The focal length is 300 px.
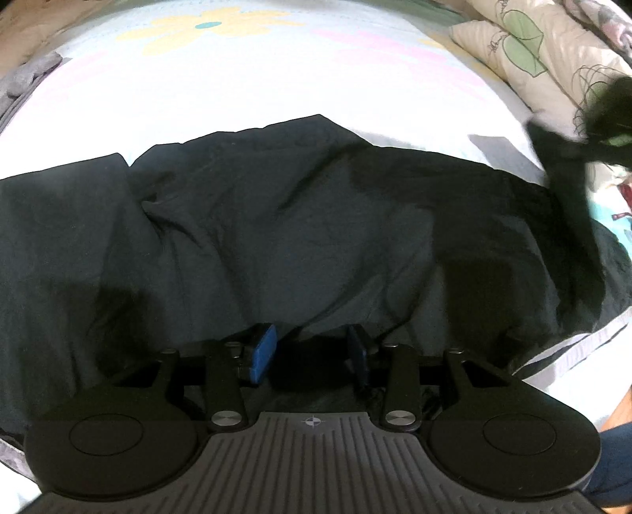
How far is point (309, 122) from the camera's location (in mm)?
203

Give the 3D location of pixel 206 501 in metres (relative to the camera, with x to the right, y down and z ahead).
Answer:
(-0.019, 0.042, 0.037)

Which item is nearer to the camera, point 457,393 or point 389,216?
point 457,393

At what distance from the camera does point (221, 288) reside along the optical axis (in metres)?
0.144

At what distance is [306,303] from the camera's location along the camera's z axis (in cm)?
14.6

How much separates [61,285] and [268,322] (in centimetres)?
12.5

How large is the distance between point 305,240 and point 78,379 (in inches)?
5.84

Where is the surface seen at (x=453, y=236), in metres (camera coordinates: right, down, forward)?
(0.088, -0.017, 0.170)

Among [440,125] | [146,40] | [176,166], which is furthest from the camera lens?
[146,40]

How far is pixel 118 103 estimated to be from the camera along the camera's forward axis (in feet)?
0.820

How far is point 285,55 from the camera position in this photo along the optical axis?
0.332m

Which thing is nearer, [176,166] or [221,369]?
[221,369]

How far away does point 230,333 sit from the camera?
0.136 metres

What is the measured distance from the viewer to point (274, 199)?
16.6cm

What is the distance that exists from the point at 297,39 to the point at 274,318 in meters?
0.452

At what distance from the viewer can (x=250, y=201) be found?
16.3cm

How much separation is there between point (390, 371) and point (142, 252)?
0.138m

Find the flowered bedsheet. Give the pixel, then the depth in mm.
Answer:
(257, 87), 281 mm
